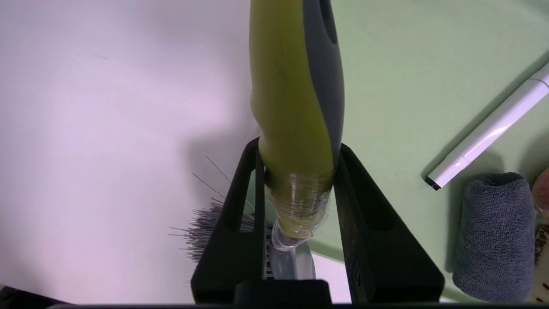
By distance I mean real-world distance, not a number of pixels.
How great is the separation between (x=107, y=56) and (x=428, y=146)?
286mm

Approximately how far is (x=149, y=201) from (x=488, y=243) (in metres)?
0.31

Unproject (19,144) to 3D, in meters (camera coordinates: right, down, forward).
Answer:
(-0.224, -0.010, 0.241)

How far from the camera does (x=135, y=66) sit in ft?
0.73

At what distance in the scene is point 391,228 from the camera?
0.249 feet

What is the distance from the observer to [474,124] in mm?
245

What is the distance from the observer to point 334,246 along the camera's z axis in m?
0.28

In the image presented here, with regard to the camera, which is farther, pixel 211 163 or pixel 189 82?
pixel 211 163

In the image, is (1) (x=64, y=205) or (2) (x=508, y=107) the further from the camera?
(1) (x=64, y=205)

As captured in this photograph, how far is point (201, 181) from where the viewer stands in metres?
0.26

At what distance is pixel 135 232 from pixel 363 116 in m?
0.24

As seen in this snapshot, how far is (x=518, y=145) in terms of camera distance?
0.826ft

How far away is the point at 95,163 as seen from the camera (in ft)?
0.81

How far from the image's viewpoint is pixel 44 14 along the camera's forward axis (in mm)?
210

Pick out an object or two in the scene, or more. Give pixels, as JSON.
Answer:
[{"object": "brush", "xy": [296, 107]}]

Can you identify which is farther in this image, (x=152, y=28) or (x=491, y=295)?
(x=491, y=295)

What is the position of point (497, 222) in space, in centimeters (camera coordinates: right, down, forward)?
(18.5, 5.4, 22.6)

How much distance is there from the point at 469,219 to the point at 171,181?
271 mm
